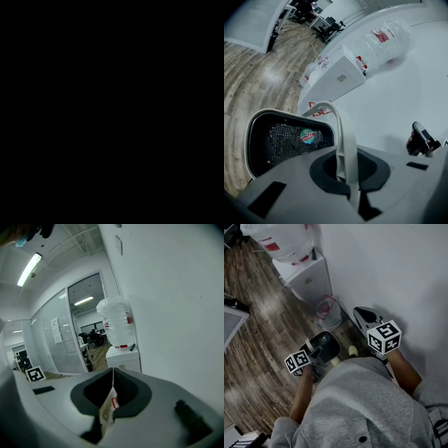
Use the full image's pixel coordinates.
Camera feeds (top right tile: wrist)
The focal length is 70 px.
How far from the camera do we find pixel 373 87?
1.392 ft

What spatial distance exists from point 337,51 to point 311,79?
31.5cm

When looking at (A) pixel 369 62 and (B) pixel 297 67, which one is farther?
(B) pixel 297 67

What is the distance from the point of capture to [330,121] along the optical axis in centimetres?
70.1

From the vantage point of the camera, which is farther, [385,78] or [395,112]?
[385,78]

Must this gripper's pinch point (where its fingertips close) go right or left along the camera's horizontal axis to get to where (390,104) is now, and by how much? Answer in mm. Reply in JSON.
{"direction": "right", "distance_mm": 298}

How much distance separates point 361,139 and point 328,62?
599 mm

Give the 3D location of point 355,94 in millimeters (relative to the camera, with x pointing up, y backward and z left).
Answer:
(149, -537, -163)

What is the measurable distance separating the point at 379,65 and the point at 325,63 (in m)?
0.41

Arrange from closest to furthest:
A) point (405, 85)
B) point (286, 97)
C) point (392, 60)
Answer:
point (405, 85) → point (392, 60) → point (286, 97)

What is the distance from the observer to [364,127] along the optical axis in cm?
41.5

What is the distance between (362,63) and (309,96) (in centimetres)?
53.1

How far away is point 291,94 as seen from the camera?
0.86m

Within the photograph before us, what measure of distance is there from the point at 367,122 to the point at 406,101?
0.899 ft

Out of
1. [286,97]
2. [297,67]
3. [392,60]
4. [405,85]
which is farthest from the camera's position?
[297,67]

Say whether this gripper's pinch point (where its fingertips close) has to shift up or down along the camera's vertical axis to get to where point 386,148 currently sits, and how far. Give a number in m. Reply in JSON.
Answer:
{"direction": "down", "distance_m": 0.157}

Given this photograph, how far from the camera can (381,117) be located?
34.5 cm

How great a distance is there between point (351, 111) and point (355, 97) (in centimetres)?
12.0

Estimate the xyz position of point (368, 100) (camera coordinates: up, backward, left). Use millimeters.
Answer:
(82, -437, -230)

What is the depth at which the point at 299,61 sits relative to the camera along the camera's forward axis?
111.5 cm

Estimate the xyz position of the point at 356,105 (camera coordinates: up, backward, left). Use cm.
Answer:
(5.4, -50.3, -16.3)

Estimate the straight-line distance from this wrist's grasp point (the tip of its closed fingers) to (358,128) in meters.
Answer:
0.37

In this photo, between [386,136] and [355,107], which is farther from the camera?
[355,107]

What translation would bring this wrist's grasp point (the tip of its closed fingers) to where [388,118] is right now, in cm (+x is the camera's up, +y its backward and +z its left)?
(1.4, -20.5, -27.6)

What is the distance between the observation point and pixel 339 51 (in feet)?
1.15

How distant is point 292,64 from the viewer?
3.185 ft

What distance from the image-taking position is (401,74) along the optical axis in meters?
0.28
